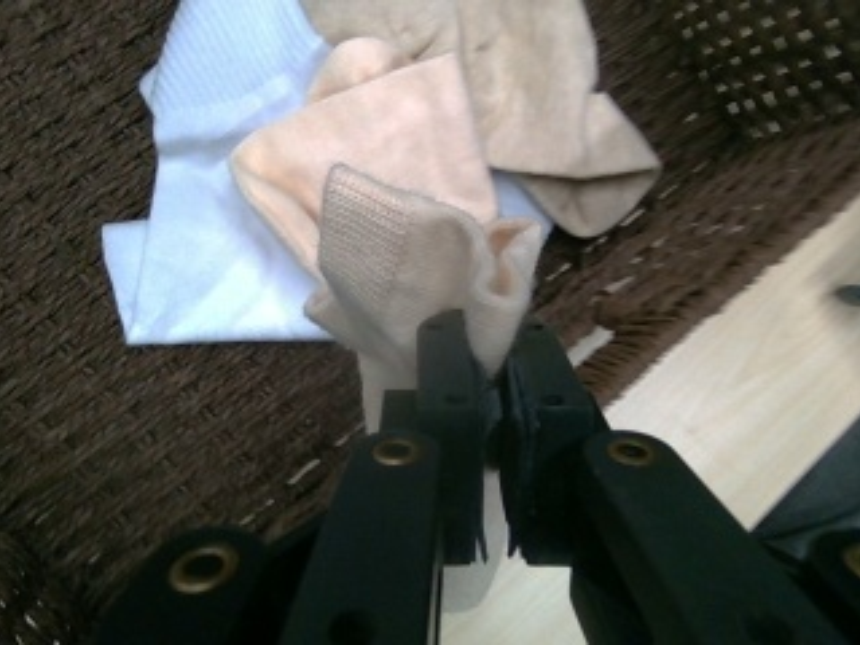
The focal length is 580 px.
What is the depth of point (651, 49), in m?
0.294
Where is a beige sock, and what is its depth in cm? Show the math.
Location: (388, 124)
Edges: (239, 185), (471, 114)
Span in the image = sqrt((471 - 239)^2 + (185 - 114)^2) = 243 px
Real span: about 9.2 cm
Distance = focal length * real span / span in the image = 580 * 9.2 / 243 = 22.0 cm
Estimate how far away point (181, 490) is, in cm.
24.1
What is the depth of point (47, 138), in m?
0.227
